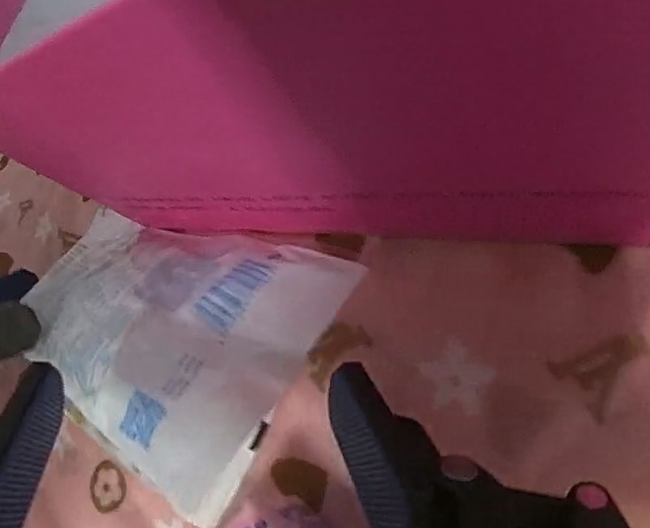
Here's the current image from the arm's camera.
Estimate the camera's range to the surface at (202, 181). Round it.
Around 14 centimetres.
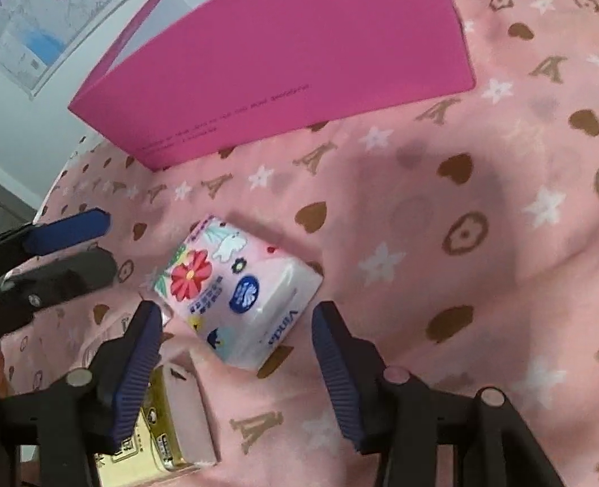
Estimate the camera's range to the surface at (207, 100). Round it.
Around 21 centimetres.
